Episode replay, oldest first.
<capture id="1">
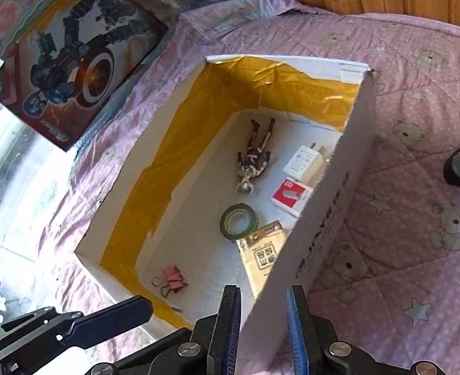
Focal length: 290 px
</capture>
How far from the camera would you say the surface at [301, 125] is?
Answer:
Around 0.394 metres
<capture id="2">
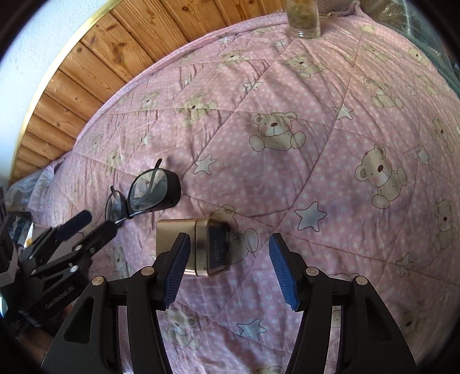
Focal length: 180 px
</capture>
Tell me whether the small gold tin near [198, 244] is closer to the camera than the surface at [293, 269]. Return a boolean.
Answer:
False
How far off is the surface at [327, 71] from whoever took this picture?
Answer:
Around 0.180 metres
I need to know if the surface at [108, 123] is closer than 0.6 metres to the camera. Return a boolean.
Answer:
True
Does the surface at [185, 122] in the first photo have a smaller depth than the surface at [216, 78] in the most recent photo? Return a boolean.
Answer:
False
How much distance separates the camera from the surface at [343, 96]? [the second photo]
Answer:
Around 0.162 metres
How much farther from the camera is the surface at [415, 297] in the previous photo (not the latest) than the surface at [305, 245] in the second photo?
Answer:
0.084 metres
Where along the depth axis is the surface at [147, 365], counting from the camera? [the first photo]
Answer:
Around 0.073 metres
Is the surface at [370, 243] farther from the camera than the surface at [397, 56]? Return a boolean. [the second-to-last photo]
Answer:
False
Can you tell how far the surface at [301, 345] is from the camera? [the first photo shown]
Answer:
Around 0.079 metres
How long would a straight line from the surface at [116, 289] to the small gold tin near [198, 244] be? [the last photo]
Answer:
Around 0.073 metres
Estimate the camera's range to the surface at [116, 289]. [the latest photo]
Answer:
Around 0.062 metres
